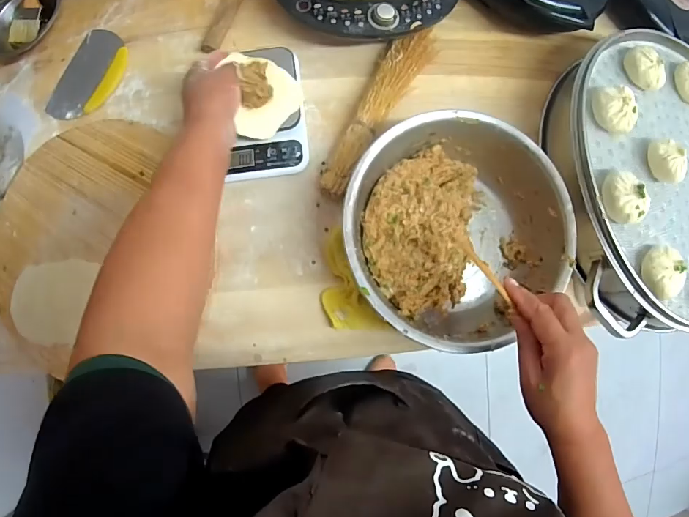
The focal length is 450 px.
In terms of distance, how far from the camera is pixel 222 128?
40.6 centimetres

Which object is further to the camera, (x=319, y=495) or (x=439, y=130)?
(x=439, y=130)

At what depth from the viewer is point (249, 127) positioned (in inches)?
20.47

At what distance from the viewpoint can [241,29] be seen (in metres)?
0.58

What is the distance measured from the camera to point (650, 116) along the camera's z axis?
0.52 m

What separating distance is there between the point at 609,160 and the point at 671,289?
0.18 m

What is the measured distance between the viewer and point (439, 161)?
0.56m

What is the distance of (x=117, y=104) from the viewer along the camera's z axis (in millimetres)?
562

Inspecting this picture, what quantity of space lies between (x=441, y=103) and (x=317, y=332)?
13.80 inches

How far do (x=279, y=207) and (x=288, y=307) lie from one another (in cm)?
12.5

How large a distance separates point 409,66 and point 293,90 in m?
0.16

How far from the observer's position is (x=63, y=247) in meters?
0.53

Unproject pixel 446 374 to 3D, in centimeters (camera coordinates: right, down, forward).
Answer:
(33.8, 38.1, 142.3)

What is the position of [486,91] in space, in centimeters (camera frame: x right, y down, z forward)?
(20.5, -24.2, 59.5)

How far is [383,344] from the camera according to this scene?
0.55 metres

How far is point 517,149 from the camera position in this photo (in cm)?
50.1

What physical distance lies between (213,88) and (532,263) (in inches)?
16.51

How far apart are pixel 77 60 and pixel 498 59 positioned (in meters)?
0.65

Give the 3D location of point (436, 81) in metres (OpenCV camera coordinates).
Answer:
(0.129, -0.248, 0.586)
